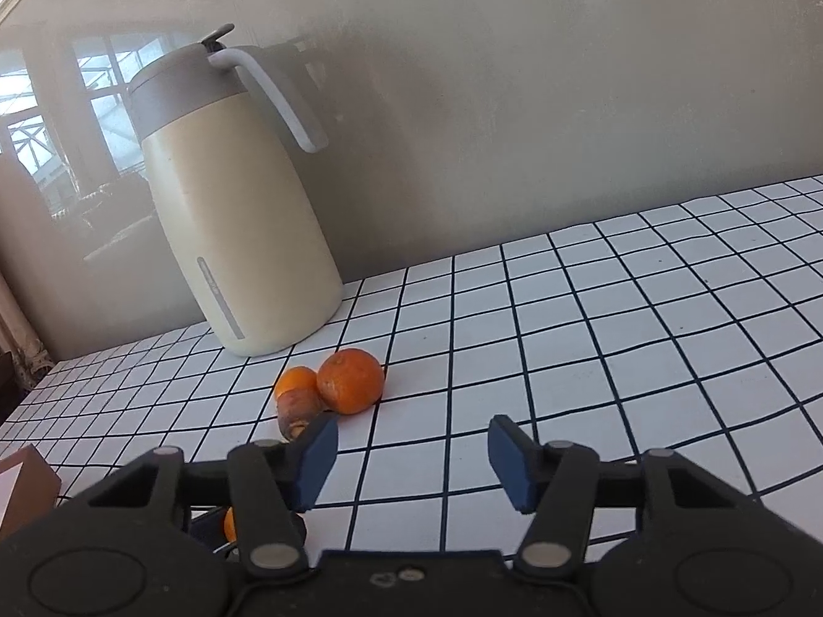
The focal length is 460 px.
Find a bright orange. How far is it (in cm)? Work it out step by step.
Location: (298, 376)
Edge pixels: (274, 386), (316, 375)
Size in pixels = sqrt((316 - 274)^2 + (386 - 375)^2) = 43 px
True size ≈ 2.9 cm
Distance = focal length * true size / size in pixels = 460 * 2.9 / 43 = 31.0 cm
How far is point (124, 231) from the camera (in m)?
0.507
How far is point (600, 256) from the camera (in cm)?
36.1
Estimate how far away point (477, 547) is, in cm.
18.2
